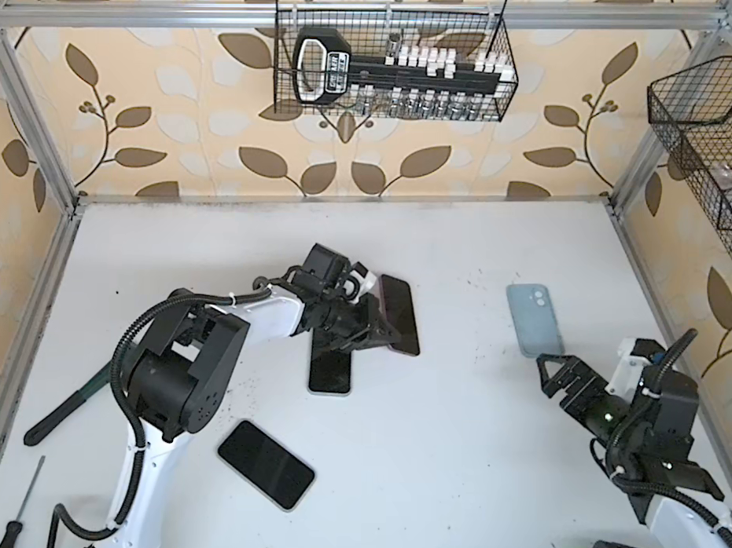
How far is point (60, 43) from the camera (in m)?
0.989
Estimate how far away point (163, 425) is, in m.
0.587
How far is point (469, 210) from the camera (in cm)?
122.6
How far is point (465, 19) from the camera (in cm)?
91.6
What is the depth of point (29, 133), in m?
1.116
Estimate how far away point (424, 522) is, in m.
0.825
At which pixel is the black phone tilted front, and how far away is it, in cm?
(248, 449), 88.1 cm
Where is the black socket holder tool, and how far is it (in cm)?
(325, 71), 85.2 cm
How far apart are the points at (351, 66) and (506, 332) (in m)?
0.540
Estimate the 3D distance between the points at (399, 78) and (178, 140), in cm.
49.5
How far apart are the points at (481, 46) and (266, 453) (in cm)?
74.7
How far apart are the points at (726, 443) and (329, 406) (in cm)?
64.9
